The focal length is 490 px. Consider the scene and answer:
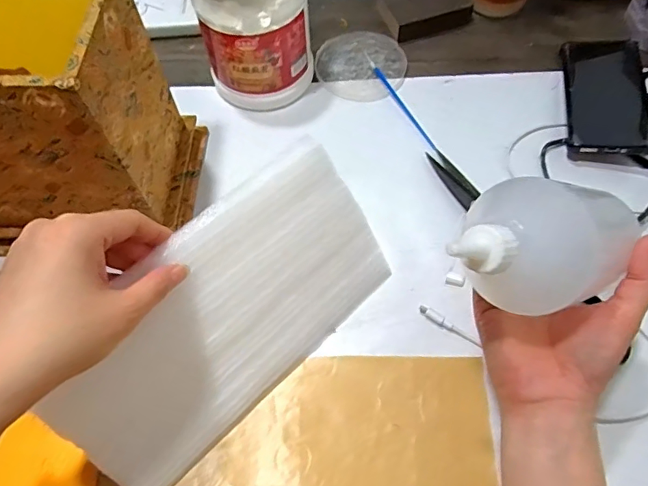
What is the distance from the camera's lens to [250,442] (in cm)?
38.0

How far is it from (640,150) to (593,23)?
0.700 ft

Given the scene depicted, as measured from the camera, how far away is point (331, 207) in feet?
1.295

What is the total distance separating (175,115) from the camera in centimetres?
47.2

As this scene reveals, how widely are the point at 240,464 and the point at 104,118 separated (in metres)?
0.269

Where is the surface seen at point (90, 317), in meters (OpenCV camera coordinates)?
(-0.121, 0.039, 0.256)

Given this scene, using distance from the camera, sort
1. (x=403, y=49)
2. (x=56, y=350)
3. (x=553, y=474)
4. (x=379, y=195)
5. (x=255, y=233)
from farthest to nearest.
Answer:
(x=403, y=49) > (x=379, y=195) > (x=255, y=233) > (x=553, y=474) > (x=56, y=350)

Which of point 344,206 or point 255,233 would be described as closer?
point 255,233

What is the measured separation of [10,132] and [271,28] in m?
0.244

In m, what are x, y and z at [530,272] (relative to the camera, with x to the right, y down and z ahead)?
(0.111, 0.016, 0.264)

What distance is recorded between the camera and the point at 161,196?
1.436ft

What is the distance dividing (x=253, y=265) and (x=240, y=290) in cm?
2.1

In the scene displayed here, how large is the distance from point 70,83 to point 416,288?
30.6cm

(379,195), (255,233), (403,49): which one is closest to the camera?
(255,233)

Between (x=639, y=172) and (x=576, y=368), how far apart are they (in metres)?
0.294

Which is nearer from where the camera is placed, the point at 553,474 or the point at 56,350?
the point at 56,350

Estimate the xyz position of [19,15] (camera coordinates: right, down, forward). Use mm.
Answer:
(-251, -188, 404)

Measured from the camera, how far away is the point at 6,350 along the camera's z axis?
234 millimetres

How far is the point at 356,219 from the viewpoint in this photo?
41.3 cm

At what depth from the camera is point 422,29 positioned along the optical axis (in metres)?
0.581

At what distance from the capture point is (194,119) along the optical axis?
1.661 ft

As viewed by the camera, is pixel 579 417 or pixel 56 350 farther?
pixel 579 417

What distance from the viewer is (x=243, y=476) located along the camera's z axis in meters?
0.369
